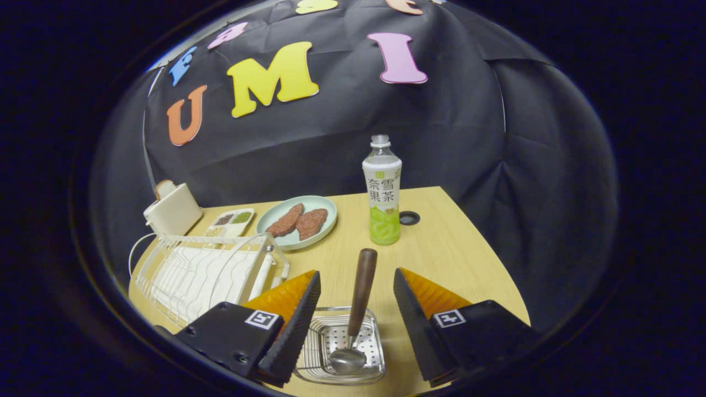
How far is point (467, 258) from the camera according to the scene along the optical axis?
0.25 meters

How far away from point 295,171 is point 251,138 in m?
0.23

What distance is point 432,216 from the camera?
0.38 m

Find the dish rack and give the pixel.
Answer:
(207, 273)

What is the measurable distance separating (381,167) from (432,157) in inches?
16.28

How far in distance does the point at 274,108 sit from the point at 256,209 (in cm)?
40.2

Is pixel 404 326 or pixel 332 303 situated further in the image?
pixel 332 303

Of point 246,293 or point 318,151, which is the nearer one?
point 246,293

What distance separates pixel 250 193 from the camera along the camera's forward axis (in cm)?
61.9

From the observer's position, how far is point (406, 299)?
10.1cm

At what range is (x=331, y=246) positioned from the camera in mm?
327

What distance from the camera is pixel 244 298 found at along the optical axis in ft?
0.48

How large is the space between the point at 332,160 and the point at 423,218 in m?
0.36

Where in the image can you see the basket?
(339, 344)

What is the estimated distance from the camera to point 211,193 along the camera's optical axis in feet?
1.97

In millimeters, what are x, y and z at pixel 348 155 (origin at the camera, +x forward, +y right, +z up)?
(566, -30, 177)

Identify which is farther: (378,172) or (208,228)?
(208,228)

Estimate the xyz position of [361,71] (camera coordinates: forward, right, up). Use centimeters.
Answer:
(41.1, 1.1, 47.9)

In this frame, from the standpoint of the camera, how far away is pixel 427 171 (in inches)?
22.88
